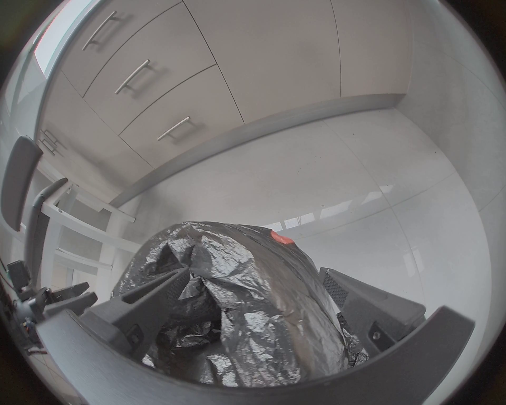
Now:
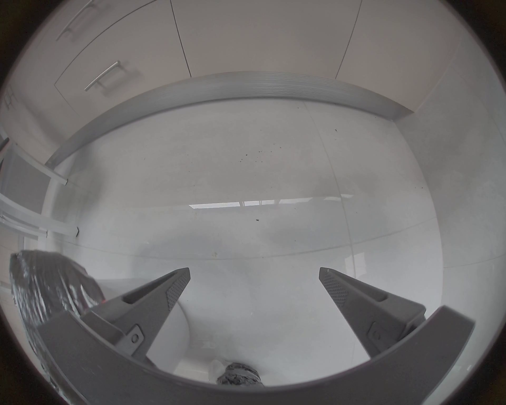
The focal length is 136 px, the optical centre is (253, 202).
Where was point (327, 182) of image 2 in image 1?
[360, 171]
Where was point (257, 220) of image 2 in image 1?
[323, 205]
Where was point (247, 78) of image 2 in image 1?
[281, 115]
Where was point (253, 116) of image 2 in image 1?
[294, 141]
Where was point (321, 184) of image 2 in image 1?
[356, 173]
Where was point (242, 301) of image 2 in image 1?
[329, 262]
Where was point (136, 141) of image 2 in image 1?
[207, 176]
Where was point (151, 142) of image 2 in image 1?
[223, 174]
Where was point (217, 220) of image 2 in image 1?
[296, 212]
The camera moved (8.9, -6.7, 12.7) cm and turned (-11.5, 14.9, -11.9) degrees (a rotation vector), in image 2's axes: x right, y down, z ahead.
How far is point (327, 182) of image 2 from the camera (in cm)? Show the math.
Same point in image 1: (360, 171)
Lens distortion: too large to triangulate
Depth by eye ≈ 27.6 cm
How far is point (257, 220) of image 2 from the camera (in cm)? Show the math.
Same point in image 1: (323, 205)
Lens distortion: too large to triangulate
Depth by eye ≈ 24.9 cm
